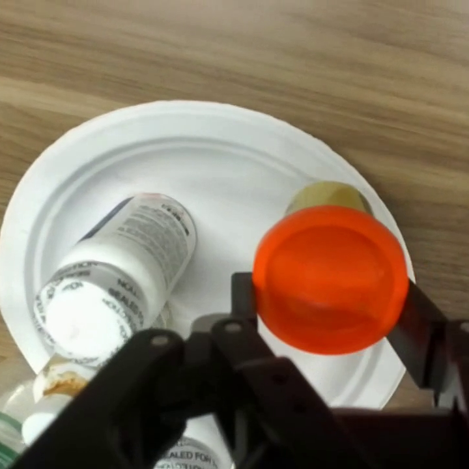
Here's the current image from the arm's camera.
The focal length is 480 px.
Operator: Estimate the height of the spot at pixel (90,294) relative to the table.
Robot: 87 mm
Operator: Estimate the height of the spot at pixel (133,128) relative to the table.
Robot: 22 mm
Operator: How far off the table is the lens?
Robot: 226 mm
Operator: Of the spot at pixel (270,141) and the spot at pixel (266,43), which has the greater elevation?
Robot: The spot at pixel (270,141)
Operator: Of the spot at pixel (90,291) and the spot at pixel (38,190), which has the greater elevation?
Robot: The spot at pixel (90,291)
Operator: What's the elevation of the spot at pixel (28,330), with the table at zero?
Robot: 18 mm
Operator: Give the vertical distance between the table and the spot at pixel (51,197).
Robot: 19 mm
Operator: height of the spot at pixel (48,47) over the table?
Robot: 0 mm
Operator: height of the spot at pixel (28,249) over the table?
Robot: 19 mm
